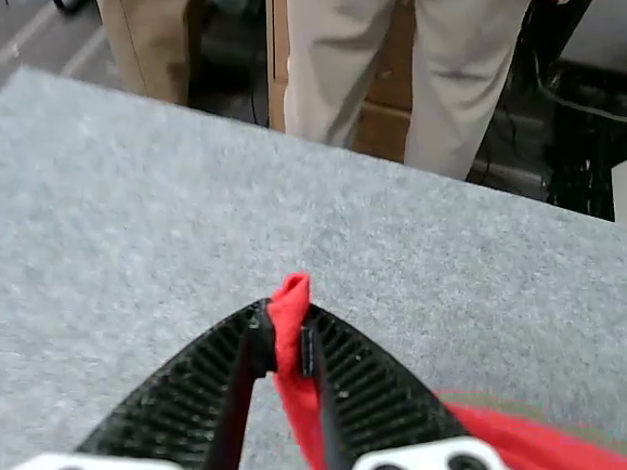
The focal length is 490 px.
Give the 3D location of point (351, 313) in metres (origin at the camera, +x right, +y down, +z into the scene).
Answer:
(0.033, 0.069, 0.430)

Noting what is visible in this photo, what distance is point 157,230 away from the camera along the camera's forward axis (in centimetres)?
48.0

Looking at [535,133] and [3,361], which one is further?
[535,133]

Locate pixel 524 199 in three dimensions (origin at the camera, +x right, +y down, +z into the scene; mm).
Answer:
(210, -35, 496)

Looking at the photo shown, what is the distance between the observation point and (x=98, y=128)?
0.56 meters

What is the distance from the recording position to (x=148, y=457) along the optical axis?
7.8 cm

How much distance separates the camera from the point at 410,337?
0.42 m

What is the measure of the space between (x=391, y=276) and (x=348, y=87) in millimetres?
412

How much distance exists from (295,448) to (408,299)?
0.16m

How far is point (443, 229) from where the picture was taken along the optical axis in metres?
0.48

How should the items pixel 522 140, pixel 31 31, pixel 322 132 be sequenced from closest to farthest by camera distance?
pixel 322 132, pixel 522 140, pixel 31 31

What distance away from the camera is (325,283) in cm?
44.6

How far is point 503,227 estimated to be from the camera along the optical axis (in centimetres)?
47.8

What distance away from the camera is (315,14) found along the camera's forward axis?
0.67 m

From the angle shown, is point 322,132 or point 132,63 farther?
point 132,63

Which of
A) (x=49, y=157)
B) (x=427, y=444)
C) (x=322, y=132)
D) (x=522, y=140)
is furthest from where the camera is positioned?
(x=522, y=140)

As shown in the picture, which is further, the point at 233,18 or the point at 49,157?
the point at 233,18

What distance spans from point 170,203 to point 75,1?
1507 mm

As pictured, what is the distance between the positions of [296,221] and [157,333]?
0.17m

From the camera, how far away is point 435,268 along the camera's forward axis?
0.45 meters

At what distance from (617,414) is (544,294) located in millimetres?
107

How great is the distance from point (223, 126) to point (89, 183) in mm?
157

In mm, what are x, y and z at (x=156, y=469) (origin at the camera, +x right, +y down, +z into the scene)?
(-23, 34, 72)
